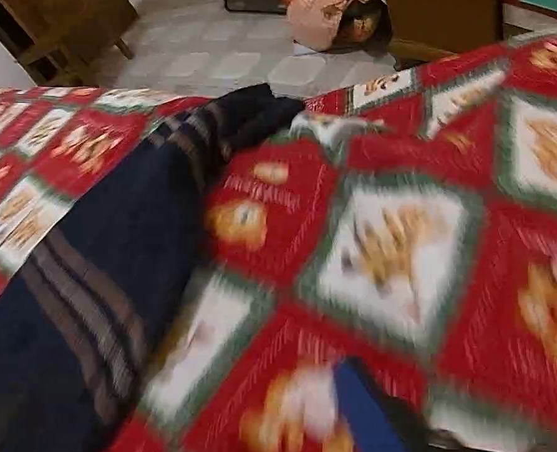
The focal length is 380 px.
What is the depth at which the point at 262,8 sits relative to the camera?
1.602 m

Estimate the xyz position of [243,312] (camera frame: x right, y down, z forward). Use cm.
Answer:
(-1.7, 4.4, 19.3)

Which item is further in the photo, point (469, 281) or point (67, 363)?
point (67, 363)

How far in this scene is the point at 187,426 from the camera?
0.166m

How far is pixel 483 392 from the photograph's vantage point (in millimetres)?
135

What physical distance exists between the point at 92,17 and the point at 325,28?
146.0cm

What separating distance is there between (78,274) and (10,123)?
1.338 feet

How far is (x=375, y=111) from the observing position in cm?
35.7

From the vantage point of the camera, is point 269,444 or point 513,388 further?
point 269,444

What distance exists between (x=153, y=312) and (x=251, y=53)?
4.857 feet

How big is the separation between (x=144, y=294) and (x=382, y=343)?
0.130 metres

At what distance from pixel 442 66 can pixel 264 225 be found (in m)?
0.248

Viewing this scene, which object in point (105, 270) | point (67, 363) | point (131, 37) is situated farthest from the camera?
point (131, 37)

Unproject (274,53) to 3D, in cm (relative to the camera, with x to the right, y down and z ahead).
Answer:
(1.0, -68.4, 141.7)

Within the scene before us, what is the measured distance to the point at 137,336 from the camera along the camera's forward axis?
0.626 feet

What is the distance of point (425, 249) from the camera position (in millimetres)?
179

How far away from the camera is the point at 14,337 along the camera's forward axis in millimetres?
223

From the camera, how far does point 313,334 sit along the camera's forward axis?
0.584ft

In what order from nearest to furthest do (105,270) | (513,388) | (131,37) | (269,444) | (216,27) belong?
(513,388) < (269,444) < (105,270) < (216,27) < (131,37)

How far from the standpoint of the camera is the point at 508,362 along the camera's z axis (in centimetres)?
13.6

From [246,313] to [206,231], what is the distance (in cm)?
5.9

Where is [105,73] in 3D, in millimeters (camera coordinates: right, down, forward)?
(-911, -863, 1839)

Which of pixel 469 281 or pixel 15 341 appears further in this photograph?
pixel 15 341
